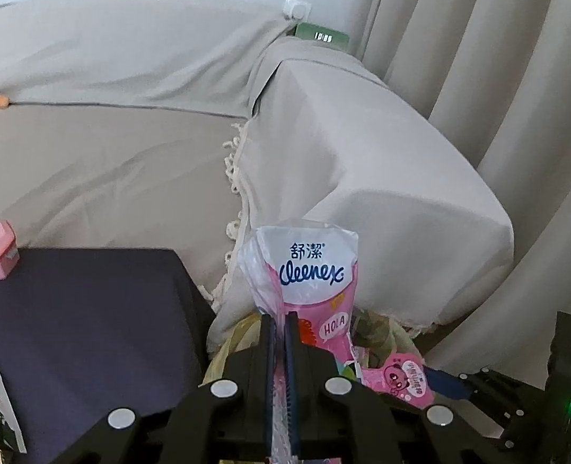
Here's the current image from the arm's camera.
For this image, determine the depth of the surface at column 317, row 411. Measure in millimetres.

72 mm

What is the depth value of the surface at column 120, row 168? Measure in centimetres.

48.5 cm

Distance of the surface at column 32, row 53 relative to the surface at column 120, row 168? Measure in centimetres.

53.1 cm

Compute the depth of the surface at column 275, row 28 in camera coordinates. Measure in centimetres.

69.1 cm

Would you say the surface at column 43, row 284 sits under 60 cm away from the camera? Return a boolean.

true

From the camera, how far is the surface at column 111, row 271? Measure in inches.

12.1 in

